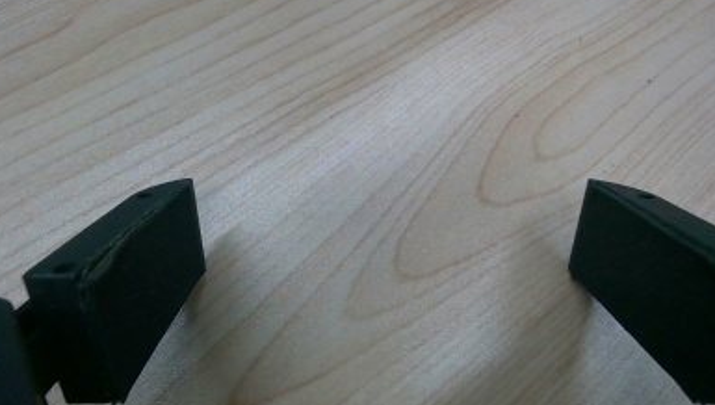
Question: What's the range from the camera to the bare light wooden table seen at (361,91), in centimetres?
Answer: Roughly 11.9 centimetres.

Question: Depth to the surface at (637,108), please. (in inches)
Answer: Roughly 4.7 inches.

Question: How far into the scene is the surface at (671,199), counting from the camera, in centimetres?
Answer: Roughly 10.6 centimetres.

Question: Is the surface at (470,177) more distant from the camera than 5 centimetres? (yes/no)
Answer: Yes.

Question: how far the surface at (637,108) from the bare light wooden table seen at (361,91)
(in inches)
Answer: Roughly 3.3 inches.

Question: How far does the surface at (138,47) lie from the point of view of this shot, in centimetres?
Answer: Roughly 12.6 centimetres.

